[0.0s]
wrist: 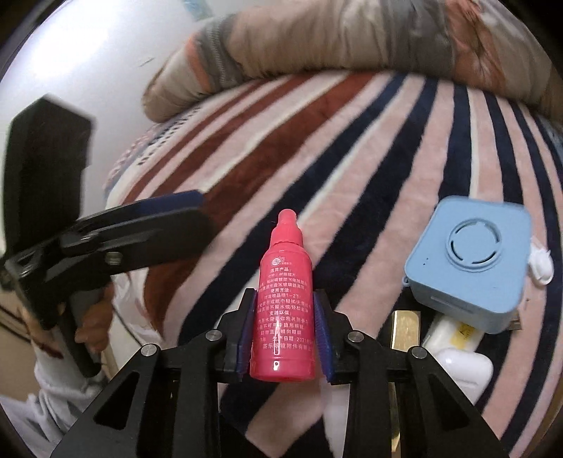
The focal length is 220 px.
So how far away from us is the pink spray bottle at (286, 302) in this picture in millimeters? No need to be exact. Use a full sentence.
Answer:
Measured from the camera, the pink spray bottle at (286, 302) is 108mm away.
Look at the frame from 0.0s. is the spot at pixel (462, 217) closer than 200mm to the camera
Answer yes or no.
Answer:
Yes.
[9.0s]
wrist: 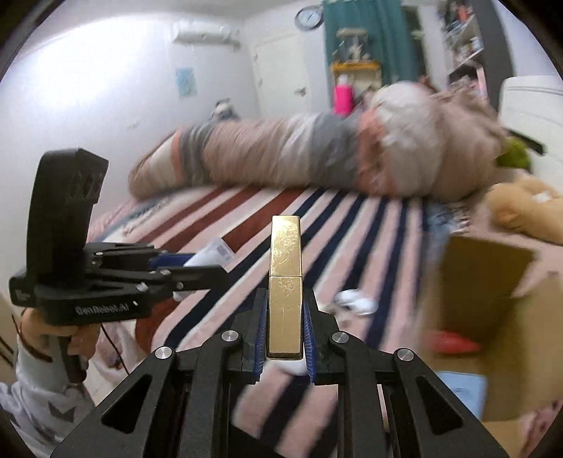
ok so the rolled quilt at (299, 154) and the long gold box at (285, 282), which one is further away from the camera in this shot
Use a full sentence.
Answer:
Of the rolled quilt at (299, 154) and the long gold box at (285, 282), the one farther from the camera is the rolled quilt.
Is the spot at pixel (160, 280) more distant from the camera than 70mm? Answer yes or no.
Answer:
Yes.
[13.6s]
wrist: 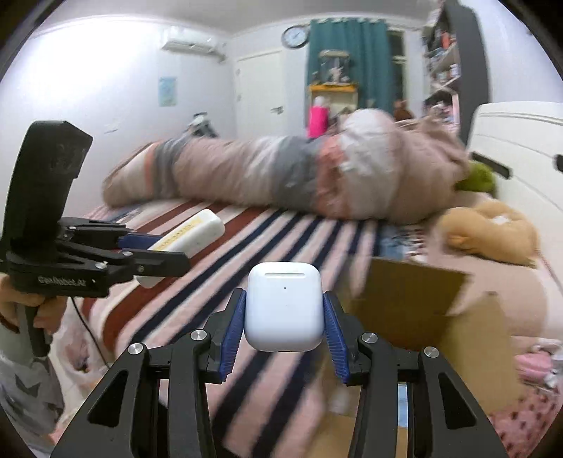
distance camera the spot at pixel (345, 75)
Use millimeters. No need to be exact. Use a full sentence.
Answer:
The spot at pixel (345, 75) lies at roughly 2056mm from the camera.
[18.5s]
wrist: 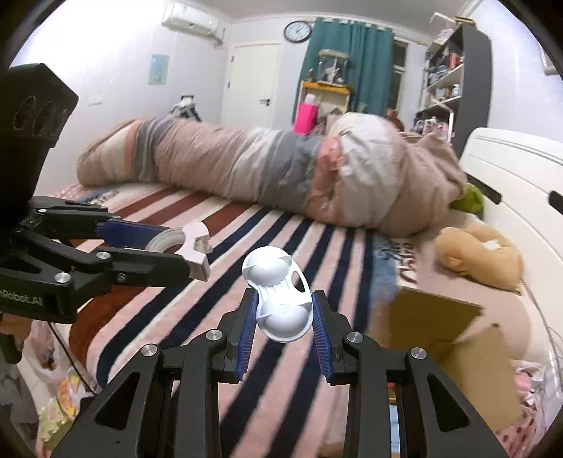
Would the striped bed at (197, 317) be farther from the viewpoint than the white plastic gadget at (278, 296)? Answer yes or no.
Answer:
Yes.
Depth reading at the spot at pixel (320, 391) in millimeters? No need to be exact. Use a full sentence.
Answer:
Along the camera's viewing axis, the spot at pixel (320, 391) is 246mm out.
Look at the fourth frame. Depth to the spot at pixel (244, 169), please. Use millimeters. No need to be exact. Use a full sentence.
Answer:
The distance from the camera to the spot at pixel (244, 169) is 620mm.
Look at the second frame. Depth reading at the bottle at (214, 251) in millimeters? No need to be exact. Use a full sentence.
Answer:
In camera coordinates, the bottle at (214, 251) has a depth of 180mm.
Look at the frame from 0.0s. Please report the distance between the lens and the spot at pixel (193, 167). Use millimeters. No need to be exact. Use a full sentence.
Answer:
The spot at pixel (193, 167) lies at roughly 332mm from the camera.
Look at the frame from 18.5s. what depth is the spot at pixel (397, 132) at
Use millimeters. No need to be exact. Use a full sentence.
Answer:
The camera is separated from the spot at pixel (397, 132) by 501mm.
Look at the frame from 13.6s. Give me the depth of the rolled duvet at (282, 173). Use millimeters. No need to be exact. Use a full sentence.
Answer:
The distance from the camera to the rolled duvet at (282, 173) is 664mm.
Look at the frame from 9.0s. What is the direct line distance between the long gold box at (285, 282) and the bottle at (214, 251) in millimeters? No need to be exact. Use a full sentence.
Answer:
The actual distance between the long gold box at (285, 282) and the bottle at (214, 251) is close to 84mm.
